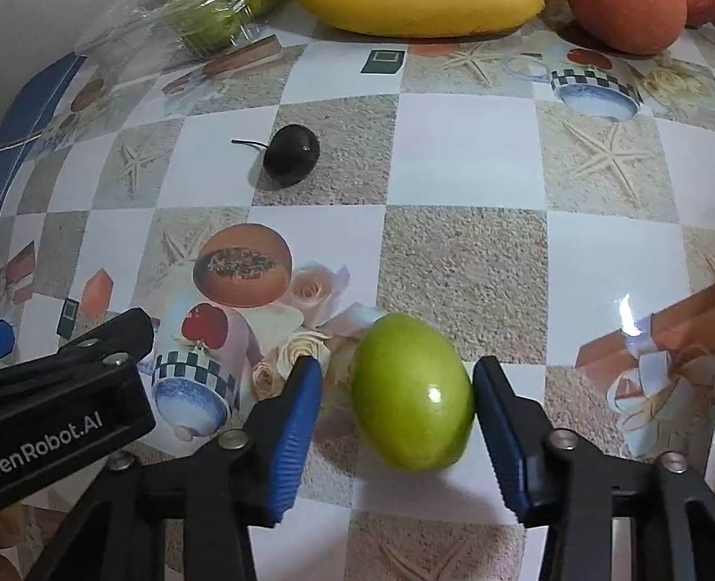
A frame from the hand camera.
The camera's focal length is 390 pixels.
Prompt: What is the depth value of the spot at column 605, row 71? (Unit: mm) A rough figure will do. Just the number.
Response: 150

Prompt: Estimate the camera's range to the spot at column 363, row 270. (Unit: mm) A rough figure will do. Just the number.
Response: 153

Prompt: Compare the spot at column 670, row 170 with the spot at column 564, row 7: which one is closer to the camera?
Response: spot at column 670, row 170

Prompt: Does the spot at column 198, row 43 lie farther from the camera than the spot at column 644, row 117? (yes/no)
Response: yes

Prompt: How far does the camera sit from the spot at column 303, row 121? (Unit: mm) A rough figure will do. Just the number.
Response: 182

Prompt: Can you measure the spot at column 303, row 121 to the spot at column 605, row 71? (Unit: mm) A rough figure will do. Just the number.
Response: 163

